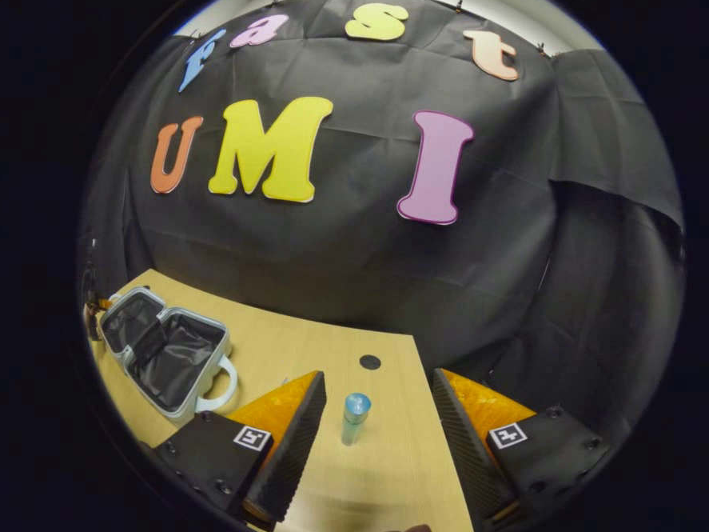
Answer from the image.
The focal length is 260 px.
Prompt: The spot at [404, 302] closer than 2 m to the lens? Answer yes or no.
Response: yes

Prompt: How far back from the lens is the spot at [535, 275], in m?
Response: roughly 0.715 m

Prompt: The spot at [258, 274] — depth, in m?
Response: roughly 0.738 m

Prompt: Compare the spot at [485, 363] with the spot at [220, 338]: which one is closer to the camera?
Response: the spot at [220, 338]

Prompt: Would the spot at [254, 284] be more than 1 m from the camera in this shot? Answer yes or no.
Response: no

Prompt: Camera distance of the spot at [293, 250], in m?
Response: roughly 0.710 m

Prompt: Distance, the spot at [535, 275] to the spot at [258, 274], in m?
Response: roughly 0.876 m

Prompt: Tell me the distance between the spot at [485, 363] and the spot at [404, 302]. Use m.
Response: roughly 0.458 m

